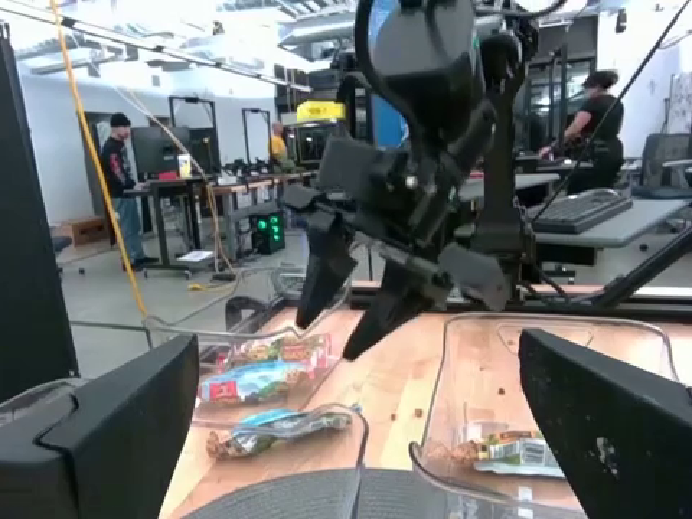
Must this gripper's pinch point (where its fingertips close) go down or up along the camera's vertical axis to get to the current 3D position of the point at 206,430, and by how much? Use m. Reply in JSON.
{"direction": "down", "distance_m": 0.152}

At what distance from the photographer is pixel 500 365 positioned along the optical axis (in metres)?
0.567

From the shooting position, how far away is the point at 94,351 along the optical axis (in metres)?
2.587

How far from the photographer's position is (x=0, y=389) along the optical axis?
1.878 metres

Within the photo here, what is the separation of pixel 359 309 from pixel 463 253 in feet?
1.694

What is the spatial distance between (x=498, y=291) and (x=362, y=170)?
114 mm

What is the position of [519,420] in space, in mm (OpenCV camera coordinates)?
(165, 154, 455)

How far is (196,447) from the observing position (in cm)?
43.0

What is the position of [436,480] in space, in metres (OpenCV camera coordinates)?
(0.069, 0.170, 0.362)

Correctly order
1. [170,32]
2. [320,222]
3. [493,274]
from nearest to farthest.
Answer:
[493,274]
[320,222]
[170,32]

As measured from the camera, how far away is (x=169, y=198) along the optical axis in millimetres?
3926

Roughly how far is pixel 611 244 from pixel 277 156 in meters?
4.284

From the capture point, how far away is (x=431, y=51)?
268 millimetres

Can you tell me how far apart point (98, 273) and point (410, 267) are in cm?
478.6

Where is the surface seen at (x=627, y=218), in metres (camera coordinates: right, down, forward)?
(0.669, -0.098, 1.158)

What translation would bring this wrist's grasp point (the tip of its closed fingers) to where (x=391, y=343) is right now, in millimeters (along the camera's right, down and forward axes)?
(59, 96, 542)

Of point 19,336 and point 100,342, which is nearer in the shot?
point 19,336

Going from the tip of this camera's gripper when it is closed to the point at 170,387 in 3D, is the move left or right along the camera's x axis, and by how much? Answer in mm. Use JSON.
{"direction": "left", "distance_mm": 36}

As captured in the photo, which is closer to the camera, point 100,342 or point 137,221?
point 100,342

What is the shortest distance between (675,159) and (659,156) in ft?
0.372

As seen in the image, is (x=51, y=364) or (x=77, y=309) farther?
(x=77, y=309)

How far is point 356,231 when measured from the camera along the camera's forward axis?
13.33 inches

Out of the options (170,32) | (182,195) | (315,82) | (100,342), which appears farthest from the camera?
(315,82)

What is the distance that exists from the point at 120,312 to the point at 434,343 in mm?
3104

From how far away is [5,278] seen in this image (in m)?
1.936

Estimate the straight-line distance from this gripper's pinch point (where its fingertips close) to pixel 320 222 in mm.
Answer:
236

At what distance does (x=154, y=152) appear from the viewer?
3.719 metres
